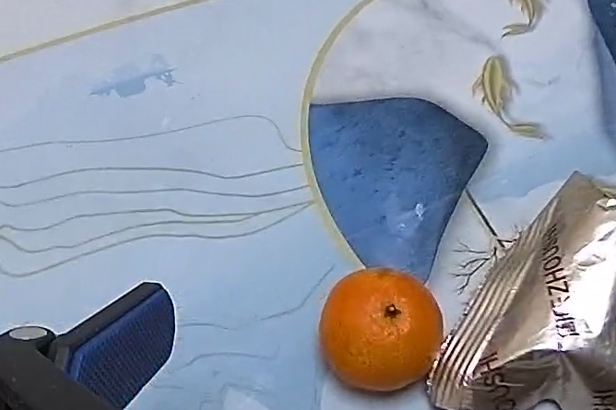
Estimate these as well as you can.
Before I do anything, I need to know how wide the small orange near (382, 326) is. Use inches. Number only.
1.4

